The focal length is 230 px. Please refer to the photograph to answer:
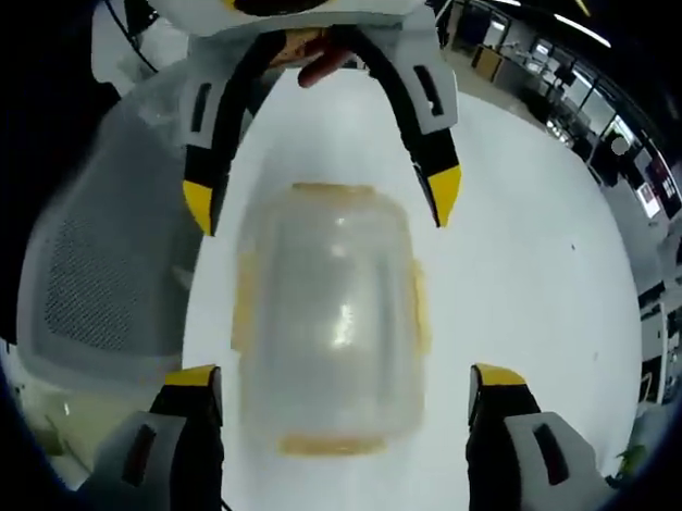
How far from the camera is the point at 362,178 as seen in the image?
0.27 meters

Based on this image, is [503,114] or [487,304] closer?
[487,304]

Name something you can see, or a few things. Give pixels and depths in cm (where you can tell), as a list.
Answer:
- chair (89, 286)
- container (327, 320): 19.9 cm

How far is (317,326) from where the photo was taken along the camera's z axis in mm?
196

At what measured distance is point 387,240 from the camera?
23.7 cm

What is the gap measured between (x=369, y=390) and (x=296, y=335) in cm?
8.1

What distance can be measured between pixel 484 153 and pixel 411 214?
243 mm

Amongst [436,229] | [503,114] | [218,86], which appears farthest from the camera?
[503,114]

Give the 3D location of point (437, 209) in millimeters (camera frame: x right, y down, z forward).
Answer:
(56, -27, 124)

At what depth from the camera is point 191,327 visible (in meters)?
0.19

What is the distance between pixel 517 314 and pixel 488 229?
0.12 meters

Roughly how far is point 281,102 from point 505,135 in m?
0.50

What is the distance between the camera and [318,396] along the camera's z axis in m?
0.17

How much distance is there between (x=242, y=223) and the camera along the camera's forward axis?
23.5 centimetres

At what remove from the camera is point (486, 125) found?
1.296 feet

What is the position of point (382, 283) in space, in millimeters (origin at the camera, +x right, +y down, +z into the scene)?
(39, 26, 217)

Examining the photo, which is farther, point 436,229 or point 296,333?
point 436,229

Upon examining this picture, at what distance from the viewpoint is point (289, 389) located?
6.72 inches
